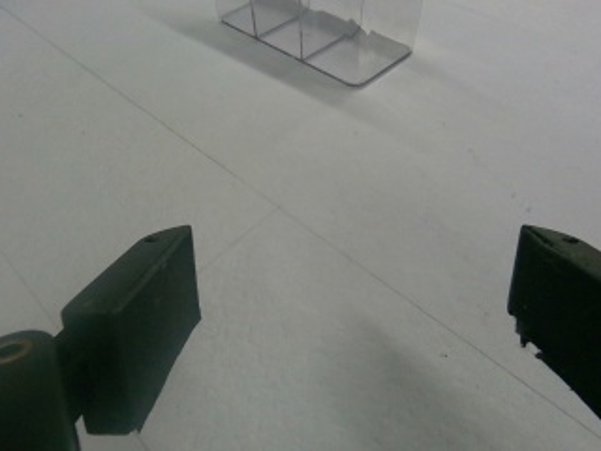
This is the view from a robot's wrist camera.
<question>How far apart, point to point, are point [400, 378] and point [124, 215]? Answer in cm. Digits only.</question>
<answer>13.2</answer>
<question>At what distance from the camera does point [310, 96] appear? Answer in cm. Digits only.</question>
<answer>23.1</answer>
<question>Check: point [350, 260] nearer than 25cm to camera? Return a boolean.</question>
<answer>true</answer>
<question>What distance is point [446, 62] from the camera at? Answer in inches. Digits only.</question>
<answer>9.8</answer>
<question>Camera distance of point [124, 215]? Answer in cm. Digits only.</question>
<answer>18.2</answer>
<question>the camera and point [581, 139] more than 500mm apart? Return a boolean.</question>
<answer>false</answer>
